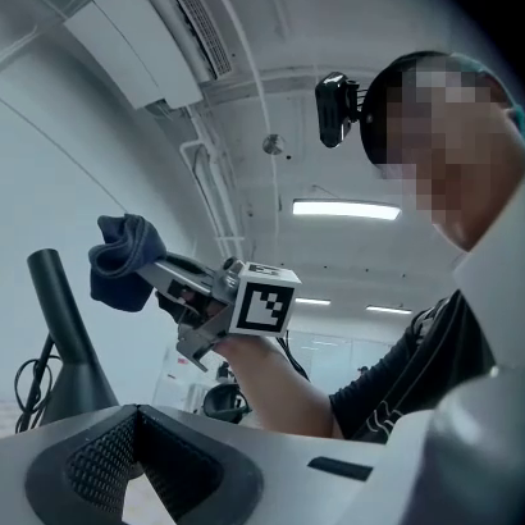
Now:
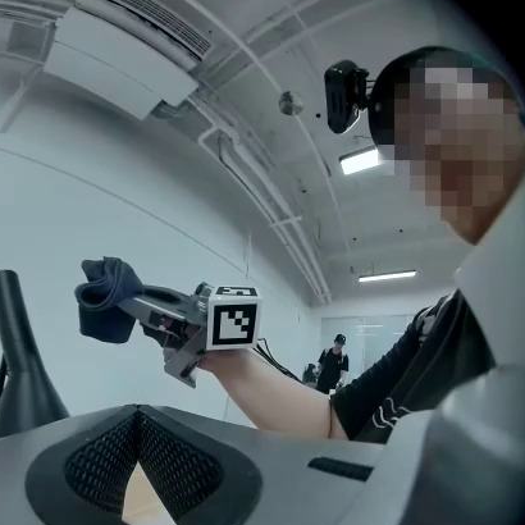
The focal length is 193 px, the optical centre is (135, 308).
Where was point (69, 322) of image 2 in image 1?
[24, 299]
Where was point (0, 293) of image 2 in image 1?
[45, 276]
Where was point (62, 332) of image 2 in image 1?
[14, 309]
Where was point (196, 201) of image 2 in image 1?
[159, 201]
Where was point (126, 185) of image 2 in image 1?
[102, 168]
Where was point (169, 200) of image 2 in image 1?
[137, 194]
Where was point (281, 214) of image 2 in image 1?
[227, 231]
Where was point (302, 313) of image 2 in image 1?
hidden
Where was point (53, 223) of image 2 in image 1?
[23, 189]
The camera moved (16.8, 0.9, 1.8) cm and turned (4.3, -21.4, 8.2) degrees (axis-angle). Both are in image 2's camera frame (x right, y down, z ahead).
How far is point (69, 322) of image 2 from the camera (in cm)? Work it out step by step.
In image 1: (24, 299)
Lens distortion: too large to triangulate
Estimated depth ~ 103.9 cm
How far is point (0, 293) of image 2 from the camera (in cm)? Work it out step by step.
In image 1: (45, 276)
Lens distortion: too large to triangulate
Estimated depth ~ 24.1 cm
